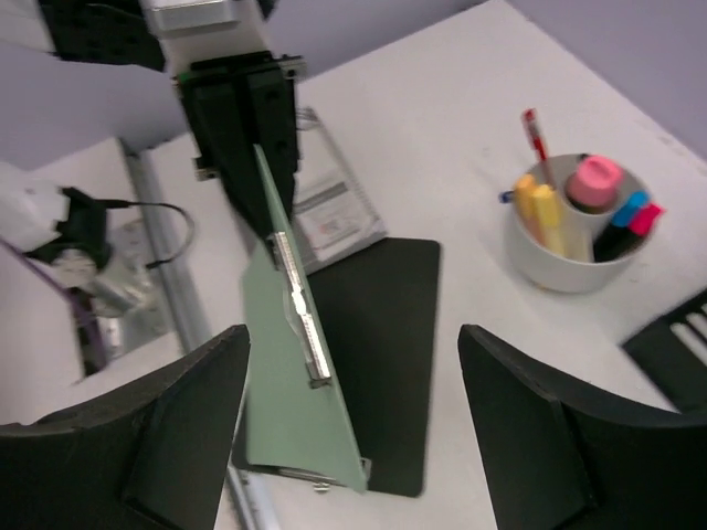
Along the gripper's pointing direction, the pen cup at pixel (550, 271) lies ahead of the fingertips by 22.9 cm.
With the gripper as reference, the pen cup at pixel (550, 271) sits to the right.
